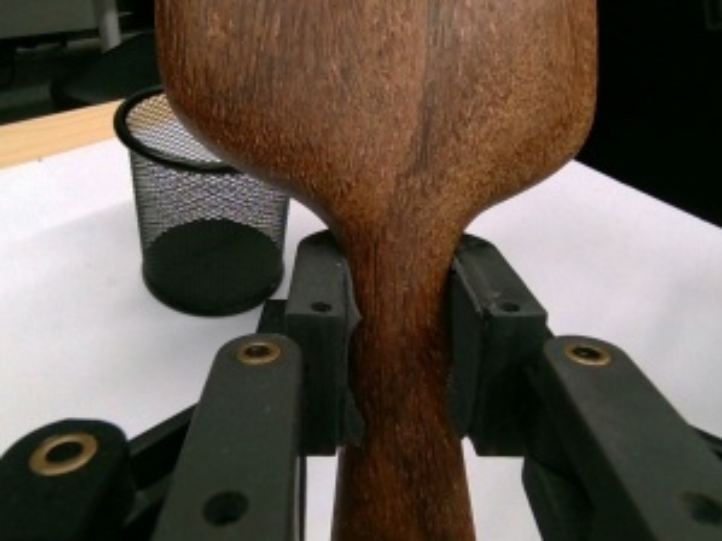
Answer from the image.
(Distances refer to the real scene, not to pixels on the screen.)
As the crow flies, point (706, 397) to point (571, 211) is 18.7 centimetres.
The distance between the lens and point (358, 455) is 8.6 centimetres.
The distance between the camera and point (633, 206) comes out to 46.8 centimetres.
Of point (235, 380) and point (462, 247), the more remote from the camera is point (462, 247).
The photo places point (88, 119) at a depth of 46.0 centimetres.
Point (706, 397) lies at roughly 31.0 centimetres from the camera.
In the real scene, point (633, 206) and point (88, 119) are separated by 49.1 centimetres, point to point.
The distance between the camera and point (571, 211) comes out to 44.5 centimetres.
